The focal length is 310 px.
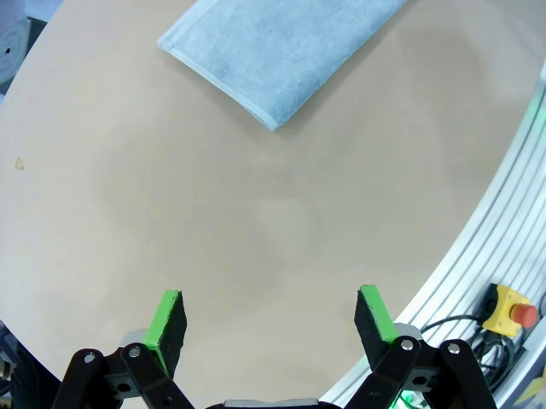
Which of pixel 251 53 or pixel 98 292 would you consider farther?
pixel 98 292

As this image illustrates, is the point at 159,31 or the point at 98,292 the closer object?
the point at 159,31

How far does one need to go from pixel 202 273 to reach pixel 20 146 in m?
0.303

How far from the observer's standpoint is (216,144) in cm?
30.5

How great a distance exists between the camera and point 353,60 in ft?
0.960

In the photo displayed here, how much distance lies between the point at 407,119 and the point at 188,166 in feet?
0.770

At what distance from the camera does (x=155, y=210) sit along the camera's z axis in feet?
1.026

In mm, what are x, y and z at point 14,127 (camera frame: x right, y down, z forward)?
(-354, -113, 307)

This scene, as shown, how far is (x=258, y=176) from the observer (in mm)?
307

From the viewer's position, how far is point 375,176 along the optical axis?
303mm

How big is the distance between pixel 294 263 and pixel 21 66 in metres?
0.459

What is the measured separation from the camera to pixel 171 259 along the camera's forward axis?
317mm

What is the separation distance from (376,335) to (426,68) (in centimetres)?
30.5

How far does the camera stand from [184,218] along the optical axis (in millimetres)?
313

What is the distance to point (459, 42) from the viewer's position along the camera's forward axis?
0.285 m

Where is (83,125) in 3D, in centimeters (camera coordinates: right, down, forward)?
(-22.0, -9.8, 30.6)
